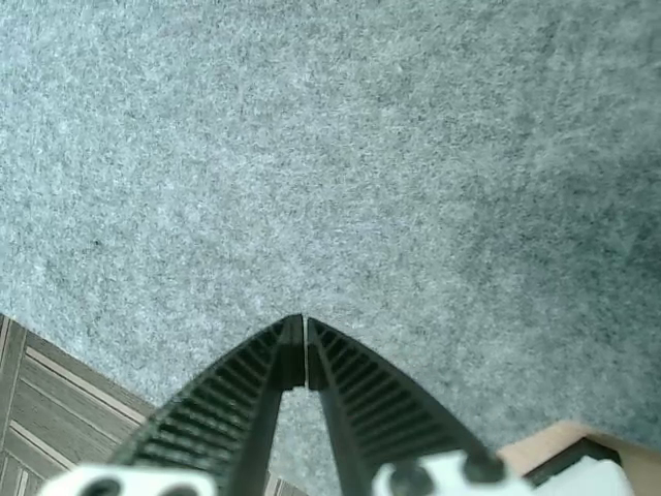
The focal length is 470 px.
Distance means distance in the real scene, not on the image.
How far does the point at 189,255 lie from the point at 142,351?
68mm

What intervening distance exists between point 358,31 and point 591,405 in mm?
194

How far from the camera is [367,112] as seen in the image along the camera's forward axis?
223 mm

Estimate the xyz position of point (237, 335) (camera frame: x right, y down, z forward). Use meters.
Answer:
(-0.050, 0.047, 0.255)

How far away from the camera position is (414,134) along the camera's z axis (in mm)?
215

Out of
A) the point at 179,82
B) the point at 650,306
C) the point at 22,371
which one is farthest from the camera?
the point at 22,371

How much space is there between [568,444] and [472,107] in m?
0.15

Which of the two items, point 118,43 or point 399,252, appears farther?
point 118,43

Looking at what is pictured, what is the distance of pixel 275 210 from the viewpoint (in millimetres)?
244

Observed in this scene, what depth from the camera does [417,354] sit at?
0.22 meters

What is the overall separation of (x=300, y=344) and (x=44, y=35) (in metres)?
0.31

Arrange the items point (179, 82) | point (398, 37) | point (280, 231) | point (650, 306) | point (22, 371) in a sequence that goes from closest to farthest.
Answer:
point (650, 306) < point (398, 37) < point (280, 231) < point (179, 82) < point (22, 371)

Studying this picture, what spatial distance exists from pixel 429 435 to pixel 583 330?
0.445 feet

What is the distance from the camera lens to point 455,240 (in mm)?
209

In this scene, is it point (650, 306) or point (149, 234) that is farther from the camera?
point (149, 234)

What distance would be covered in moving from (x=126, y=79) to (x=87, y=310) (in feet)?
0.48

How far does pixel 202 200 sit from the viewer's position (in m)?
0.26

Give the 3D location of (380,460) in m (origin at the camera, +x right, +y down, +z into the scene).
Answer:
(0.009, 0.035, 0.078)

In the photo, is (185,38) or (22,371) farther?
(22,371)

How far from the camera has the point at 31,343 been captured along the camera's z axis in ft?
4.28

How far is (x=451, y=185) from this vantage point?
0.21m

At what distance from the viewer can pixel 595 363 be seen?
0.19 m

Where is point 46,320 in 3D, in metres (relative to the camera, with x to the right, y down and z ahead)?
(-0.188, 0.048, 0.311)
